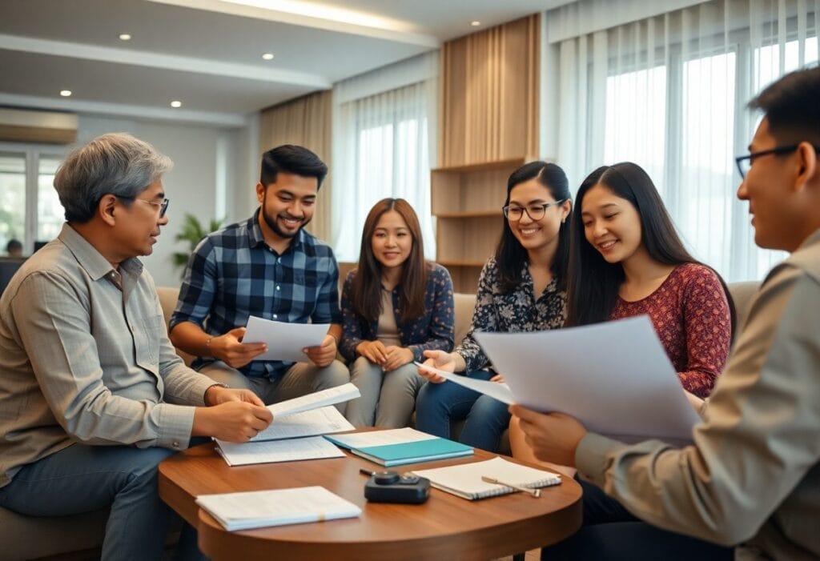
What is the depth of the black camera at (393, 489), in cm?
140.7
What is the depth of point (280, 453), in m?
1.776
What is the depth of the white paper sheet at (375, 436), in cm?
194.7
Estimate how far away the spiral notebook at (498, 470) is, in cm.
155.9
